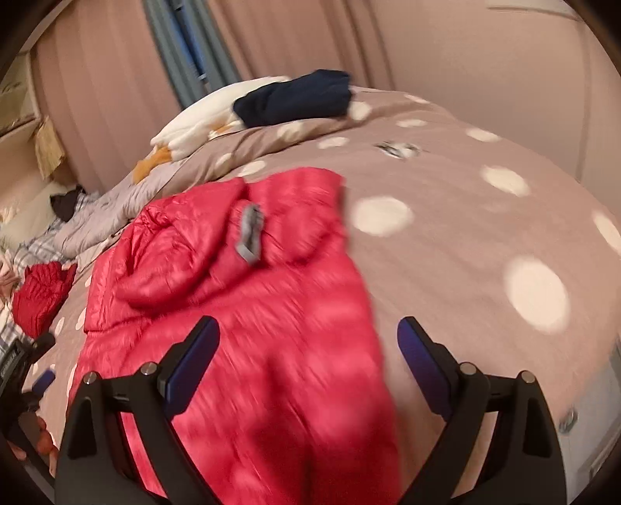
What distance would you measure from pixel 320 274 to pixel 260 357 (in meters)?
0.075

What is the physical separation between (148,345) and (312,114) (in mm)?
569

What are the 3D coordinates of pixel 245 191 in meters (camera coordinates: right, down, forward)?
(-0.077, -0.074, 0.265)

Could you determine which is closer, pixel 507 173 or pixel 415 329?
pixel 415 329

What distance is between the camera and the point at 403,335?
0.104 meters

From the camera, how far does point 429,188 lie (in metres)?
0.260

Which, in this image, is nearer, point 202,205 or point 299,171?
point 202,205

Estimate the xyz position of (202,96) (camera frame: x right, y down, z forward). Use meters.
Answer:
(-0.597, -0.872, 1.003)

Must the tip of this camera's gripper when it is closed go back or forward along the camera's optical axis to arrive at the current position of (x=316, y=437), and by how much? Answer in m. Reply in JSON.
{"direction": "back", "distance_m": 0.023}

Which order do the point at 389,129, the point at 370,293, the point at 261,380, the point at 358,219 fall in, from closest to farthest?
the point at 261,380
the point at 370,293
the point at 358,219
the point at 389,129

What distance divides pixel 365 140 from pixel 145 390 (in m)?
0.488

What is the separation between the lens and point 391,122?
0.482m

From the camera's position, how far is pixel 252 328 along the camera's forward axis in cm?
16.2

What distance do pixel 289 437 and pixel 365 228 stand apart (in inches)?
7.99

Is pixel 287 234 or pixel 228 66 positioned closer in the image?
pixel 287 234

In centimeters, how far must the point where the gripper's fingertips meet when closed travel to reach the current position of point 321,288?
4.3

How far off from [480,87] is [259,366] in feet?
3.620

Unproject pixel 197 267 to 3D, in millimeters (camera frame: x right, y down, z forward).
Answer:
(-101, 12, 195)

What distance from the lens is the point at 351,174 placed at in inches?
13.35

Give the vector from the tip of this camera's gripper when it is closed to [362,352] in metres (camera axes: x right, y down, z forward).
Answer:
(0.030, 0.023, 0.005)

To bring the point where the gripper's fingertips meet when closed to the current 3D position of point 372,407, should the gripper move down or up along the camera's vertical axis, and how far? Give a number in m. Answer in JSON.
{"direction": "down", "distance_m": 0.050}

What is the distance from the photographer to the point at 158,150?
0.658 metres

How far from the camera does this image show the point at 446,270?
0.175 metres

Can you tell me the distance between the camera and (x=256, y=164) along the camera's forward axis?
1.685 feet

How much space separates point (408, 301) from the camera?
0.168 metres

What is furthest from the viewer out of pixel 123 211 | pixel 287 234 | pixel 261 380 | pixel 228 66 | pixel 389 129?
pixel 228 66
